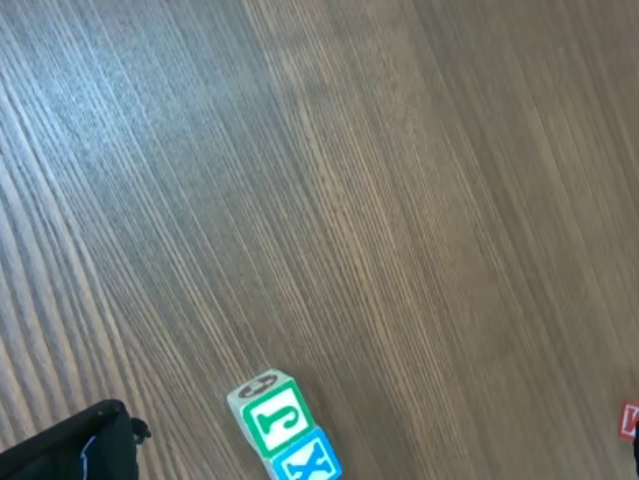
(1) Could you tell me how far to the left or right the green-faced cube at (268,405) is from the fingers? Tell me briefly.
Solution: Something like 6.1 cm to the left.
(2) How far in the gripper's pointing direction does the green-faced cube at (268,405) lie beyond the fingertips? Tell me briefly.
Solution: That'd be 12.5 cm.
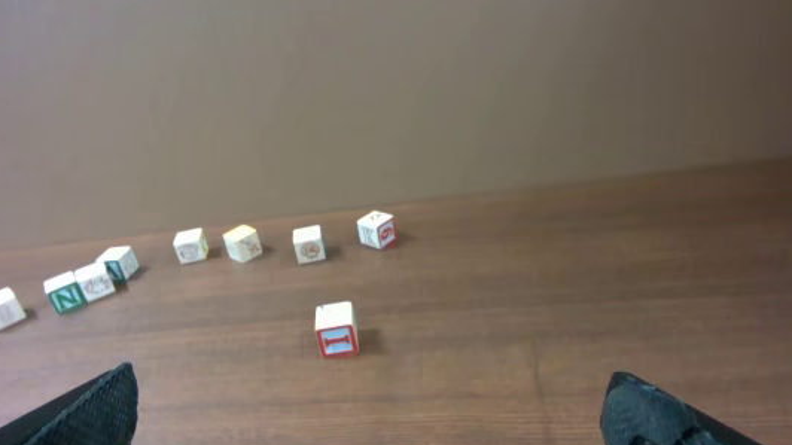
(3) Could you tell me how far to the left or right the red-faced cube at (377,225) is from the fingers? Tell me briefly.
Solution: Something like 0.5 cm to the right.
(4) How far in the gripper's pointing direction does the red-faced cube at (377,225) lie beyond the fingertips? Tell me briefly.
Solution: That'd be 39.6 cm.
